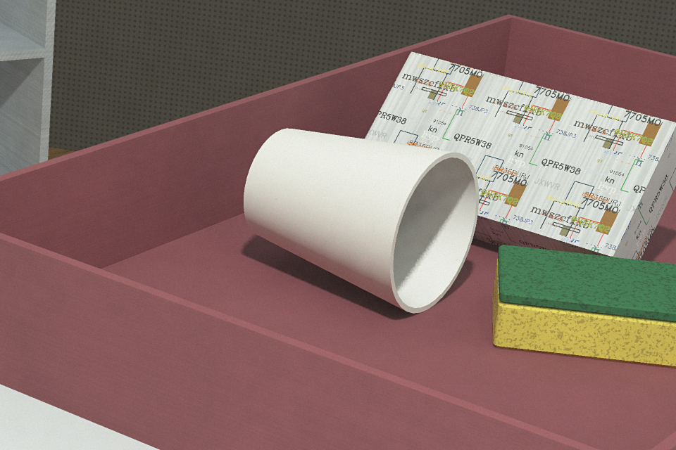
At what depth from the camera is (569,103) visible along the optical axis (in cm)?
123.2

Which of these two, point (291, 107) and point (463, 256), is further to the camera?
point (291, 107)

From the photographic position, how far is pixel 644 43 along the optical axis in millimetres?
3970

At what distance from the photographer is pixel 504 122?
1.242 m

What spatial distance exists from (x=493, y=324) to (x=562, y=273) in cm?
4.8

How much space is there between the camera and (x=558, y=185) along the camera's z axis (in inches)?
47.56

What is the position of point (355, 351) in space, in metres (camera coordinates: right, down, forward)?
(0.009, 0.066, 1.081)

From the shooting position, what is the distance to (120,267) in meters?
1.158

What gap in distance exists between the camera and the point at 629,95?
144.8cm

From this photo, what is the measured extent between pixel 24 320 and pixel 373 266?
20.5 cm

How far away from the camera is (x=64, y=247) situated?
1.121m

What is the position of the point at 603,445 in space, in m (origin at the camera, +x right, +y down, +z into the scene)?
(0.129, 0.107, 1.003)

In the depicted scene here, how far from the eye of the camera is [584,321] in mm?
1092

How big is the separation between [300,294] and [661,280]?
0.649 ft

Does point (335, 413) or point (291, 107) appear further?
point (291, 107)

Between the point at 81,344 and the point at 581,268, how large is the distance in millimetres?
303

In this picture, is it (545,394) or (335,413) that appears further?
(545,394)
